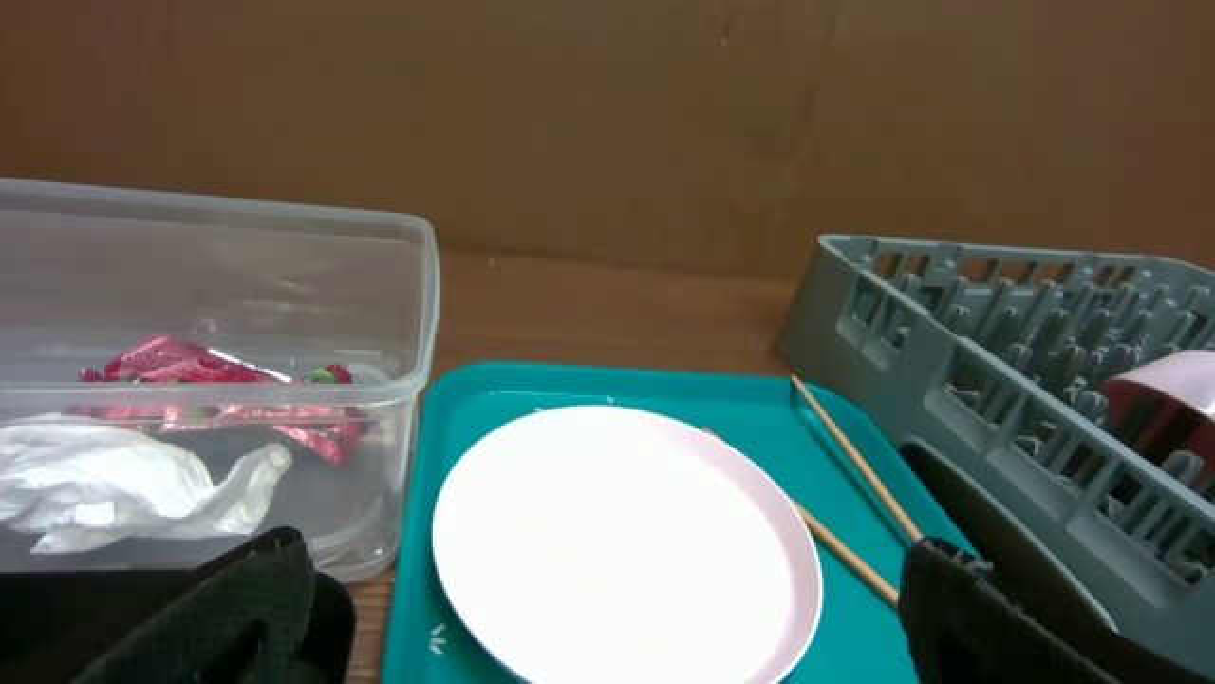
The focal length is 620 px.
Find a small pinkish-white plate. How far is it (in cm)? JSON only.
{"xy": [627, 557], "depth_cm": 30.2}
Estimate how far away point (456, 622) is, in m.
0.26
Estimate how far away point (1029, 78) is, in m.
0.61
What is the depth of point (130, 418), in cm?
23.0
